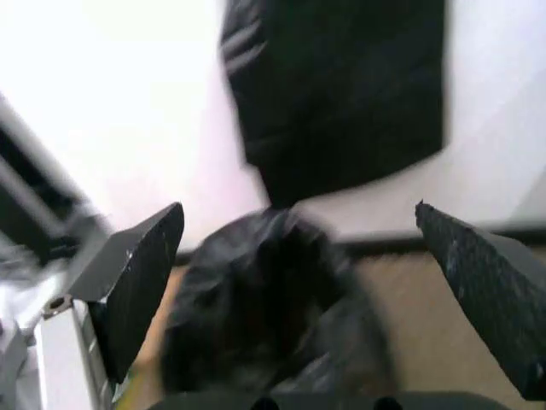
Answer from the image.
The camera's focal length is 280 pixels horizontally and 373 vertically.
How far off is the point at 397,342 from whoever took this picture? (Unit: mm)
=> 509 millimeters
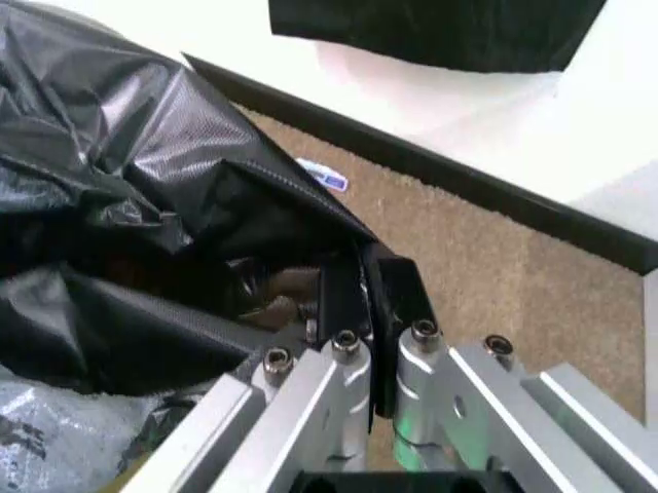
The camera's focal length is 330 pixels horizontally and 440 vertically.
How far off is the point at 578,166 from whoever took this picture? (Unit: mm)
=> 444 millimeters
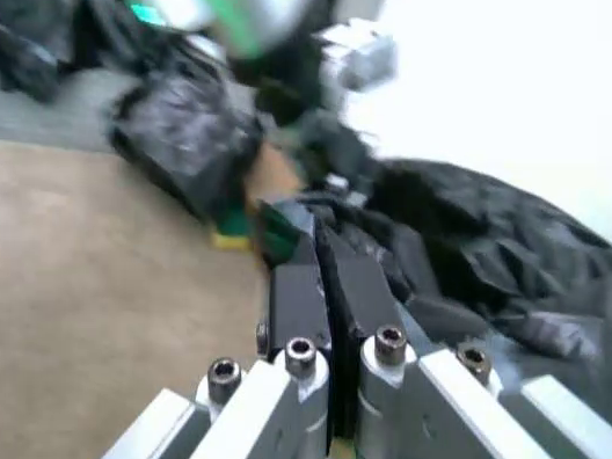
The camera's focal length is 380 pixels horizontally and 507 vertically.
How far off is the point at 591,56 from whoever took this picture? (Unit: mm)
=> 494 millimeters
